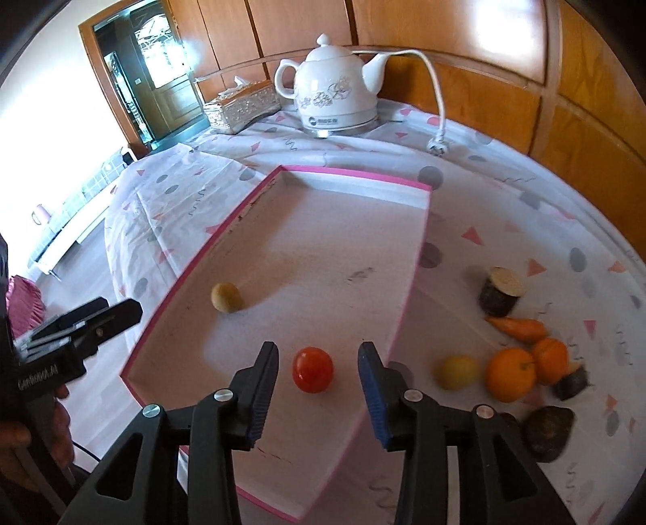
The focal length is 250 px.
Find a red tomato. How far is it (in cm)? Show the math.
Pixel: (313, 370)
Edge pixels: (291, 370), (334, 370)
Size in pixels = 334 − 291 = 43 px
Actual size ≈ 2.7 cm
Depth = focal length × actual size / size in pixels = 250 × 2.7 / 43 = 15.7 cm
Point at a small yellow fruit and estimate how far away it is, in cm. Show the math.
Pixel: (226, 297)
Edge pixels: (219, 283), (233, 312)
Size in pixels = √((233 − 219)² + (312 − 283)²) = 32 px
Actual size ≈ 2.7 cm
Depth = focal length × actual size / size in pixels = 250 × 2.7 / 32 = 21.1 cm
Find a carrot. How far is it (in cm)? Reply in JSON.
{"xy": [521, 327], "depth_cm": 15.2}
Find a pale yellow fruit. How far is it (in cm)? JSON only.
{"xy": [458, 372], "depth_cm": 14.0}
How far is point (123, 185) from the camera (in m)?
0.464
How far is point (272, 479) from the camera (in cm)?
12.9
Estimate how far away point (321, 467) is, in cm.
13.1
